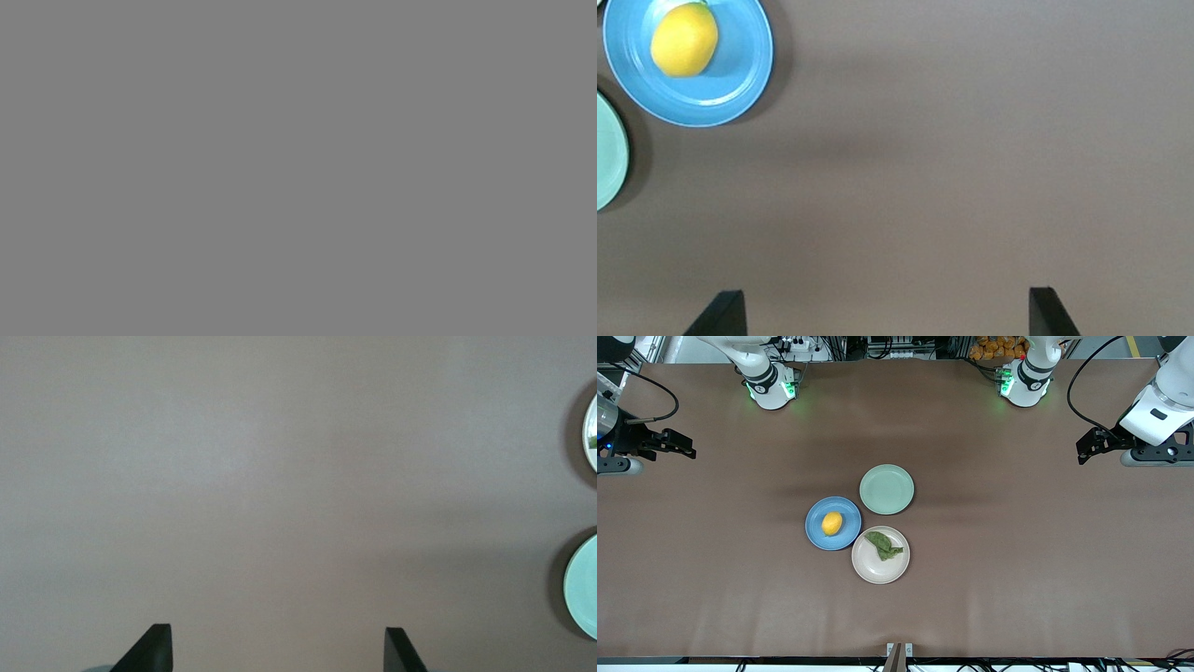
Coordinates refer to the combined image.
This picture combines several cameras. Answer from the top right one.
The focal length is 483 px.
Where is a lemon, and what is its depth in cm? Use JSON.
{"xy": [684, 39], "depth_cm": 51.5}
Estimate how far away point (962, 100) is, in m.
0.594
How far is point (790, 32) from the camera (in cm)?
58.1
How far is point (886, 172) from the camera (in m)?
0.621
